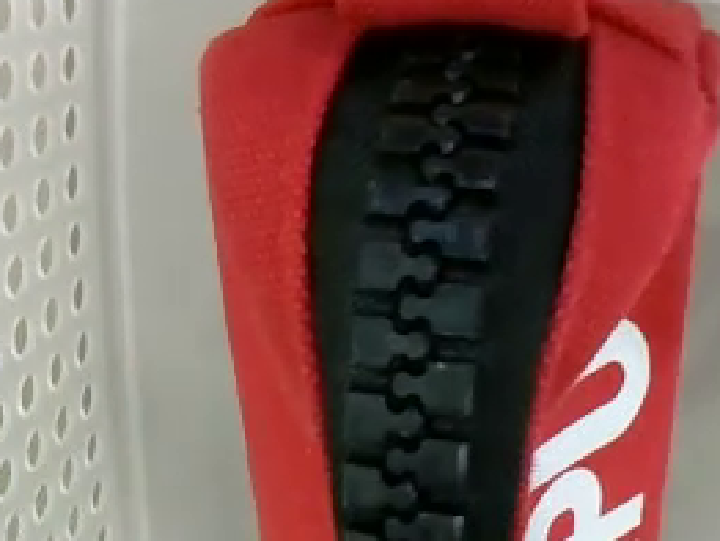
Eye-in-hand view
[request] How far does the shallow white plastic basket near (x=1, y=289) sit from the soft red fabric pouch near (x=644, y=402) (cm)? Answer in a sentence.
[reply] In the real scene, the soft red fabric pouch near (x=644, y=402) and the shallow white plastic basket near (x=1, y=289) are separated by 11.8 cm, point to point.
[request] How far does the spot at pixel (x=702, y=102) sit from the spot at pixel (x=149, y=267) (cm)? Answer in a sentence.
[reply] In the real scene, the spot at pixel (x=149, y=267) and the spot at pixel (x=702, y=102) are separated by 13.1 cm, point to point.
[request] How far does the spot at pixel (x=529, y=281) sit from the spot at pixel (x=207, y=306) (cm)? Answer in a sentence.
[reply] In the real scene, the spot at pixel (x=207, y=306) and the spot at pixel (x=529, y=281) are separated by 13.0 cm, point to point.
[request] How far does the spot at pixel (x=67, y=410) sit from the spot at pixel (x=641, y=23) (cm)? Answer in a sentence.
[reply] In the real scene, the spot at pixel (x=641, y=23) and the spot at pixel (x=67, y=410) are separated by 14.1 cm, point to point.
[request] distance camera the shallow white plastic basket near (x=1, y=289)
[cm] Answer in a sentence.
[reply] Relative to the camera, the shallow white plastic basket near (x=1, y=289) sits at a depth of 17.4 cm.
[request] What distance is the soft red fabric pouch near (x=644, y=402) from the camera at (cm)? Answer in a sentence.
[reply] By my estimate, the soft red fabric pouch near (x=644, y=402) is 17.3 cm from the camera.
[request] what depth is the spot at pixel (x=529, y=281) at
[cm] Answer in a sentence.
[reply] In this image, the depth of the spot at pixel (x=529, y=281) is roughly 9.3 cm.
